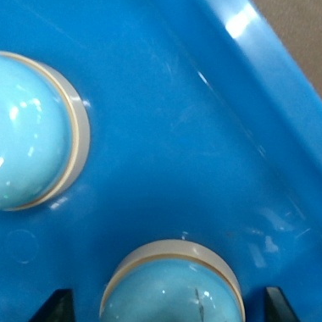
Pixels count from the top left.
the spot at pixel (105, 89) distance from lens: 5.7 inches
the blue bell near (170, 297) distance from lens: 4.6 inches
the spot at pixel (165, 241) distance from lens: 5.8 inches
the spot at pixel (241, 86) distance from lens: 4.8 inches
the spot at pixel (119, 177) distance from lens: 5.8 inches
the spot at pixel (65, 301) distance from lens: 5.5 inches
